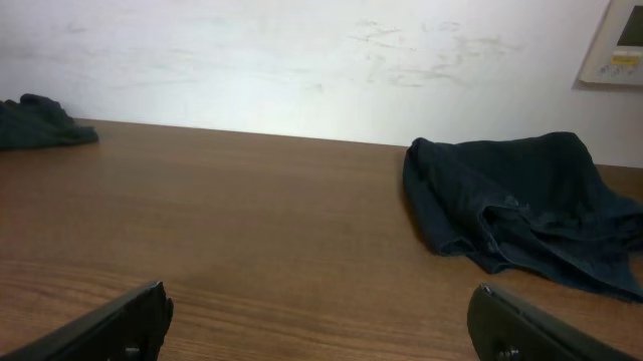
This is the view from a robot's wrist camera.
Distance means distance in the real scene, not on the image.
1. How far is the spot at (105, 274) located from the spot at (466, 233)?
38.3 centimeters.
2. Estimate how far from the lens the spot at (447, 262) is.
34.7 centimeters.
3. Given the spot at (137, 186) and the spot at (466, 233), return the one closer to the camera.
The spot at (466, 233).
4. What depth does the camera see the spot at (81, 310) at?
28.0 centimeters.
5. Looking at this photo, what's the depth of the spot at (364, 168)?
52.4 centimeters.
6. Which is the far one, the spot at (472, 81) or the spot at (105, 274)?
The spot at (472, 81).
